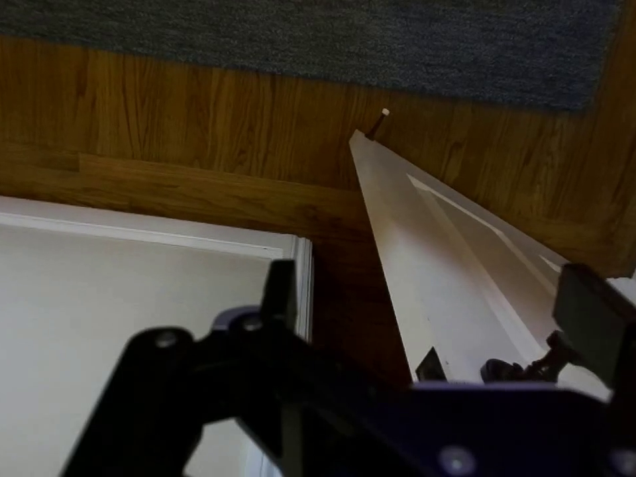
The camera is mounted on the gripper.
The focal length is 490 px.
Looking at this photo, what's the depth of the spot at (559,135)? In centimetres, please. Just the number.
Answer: 117.8
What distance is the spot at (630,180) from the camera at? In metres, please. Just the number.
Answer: 1.224
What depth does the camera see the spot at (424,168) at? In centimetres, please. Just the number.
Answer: 120.9
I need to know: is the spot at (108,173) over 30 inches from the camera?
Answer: Yes
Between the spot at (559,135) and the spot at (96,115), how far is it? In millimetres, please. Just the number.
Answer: 1114
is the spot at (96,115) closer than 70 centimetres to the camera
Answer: No
